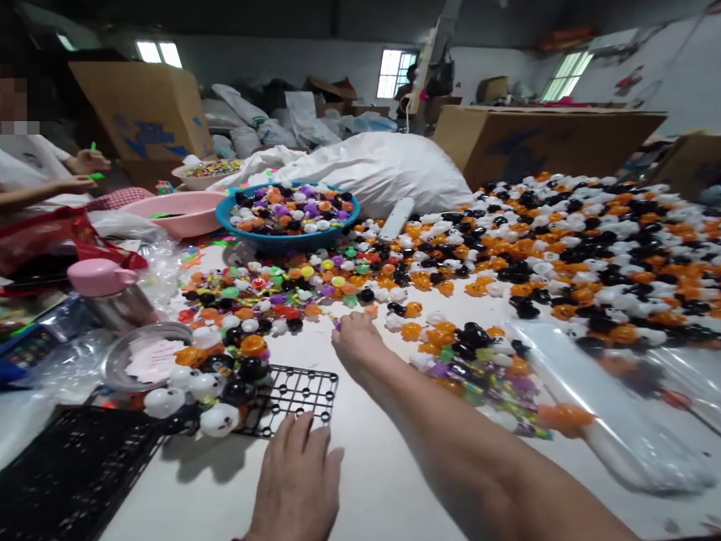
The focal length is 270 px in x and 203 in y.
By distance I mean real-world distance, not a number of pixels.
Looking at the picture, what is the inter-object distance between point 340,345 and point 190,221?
67.1 cm

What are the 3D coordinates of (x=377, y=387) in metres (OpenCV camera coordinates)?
(0.023, 0.234, 0.401)

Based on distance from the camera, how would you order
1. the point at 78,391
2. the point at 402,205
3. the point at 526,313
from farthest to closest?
the point at 402,205
the point at 526,313
the point at 78,391

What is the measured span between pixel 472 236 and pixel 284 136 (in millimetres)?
3050

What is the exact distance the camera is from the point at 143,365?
38.8 cm

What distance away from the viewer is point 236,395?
0.29 m

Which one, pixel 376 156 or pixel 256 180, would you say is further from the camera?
pixel 256 180

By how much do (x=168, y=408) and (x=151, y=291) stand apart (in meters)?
0.35

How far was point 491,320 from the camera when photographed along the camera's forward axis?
1.992ft

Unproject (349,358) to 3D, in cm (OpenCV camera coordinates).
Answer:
(-2.0, 19.3, 43.6)

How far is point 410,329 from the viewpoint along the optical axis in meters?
0.53

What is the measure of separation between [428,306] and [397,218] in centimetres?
37.3

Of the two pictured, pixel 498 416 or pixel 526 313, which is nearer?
pixel 498 416

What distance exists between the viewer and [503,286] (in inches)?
27.31

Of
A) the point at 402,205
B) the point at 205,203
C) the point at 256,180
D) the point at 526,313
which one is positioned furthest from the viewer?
the point at 256,180

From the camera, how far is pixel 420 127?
200.6cm

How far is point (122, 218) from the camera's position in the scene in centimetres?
59.2

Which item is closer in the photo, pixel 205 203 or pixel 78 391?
pixel 78 391

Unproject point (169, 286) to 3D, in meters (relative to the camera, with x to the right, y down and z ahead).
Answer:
(-0.439, 0.051, 0.563)

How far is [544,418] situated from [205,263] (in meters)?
0.82

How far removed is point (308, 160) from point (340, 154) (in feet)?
0.50

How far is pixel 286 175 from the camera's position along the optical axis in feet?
3.00

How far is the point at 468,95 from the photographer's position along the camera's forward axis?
243.29 inches
